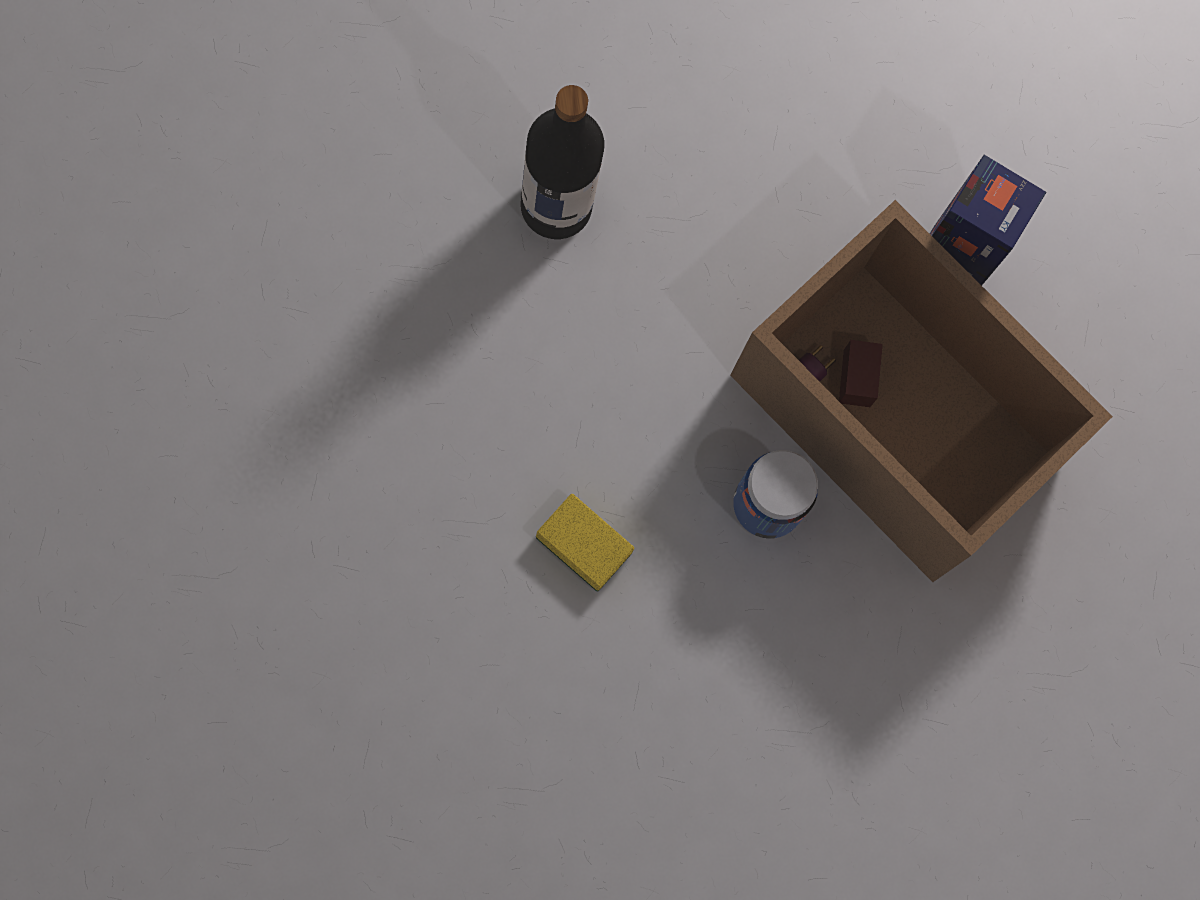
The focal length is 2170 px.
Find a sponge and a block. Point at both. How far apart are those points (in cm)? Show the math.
Sponge: pixel (584, 542), depth ≈ 219.4 cm
Block: pixel (860, 373), depth ≈ 223.6 cm
Offset across the image ≈ 33.2 cm
Depth offset = 223.6 - 219.4 = 4.2 cm
Distance = sqrt(offset across the image^2 + depth offset^2) = sqrt(33.2^2 + 4.2^2) = 33.5 cm
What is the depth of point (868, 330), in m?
2.289
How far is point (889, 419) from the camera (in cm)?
227.0
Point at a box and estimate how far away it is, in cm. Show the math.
Position in the image: (987, 217)
Opposite edges: (954, 197), (1016, 240)
Apparent size = sqrt((1016 - 954)^2 + (240 - 197)^2) = 75 px
Real size ≈ 7.3 cm
Distance = focal length * real size / apparent size = 2170 * 7.3 / 75 = 211.2 cm
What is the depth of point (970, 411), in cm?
227.8
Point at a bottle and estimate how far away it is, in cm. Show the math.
Position in the image: (562, 167)
Opposite edges: (525, 156), (600, 167)
Apparent size = sqrt((600 - 525)^2 + (167 - 156)^2) = 76 px
Real size ≈ 7.4 cm
Distance = focal length * real size / apparent size = 2170 * 7.4 / 76 = 211.3 cm
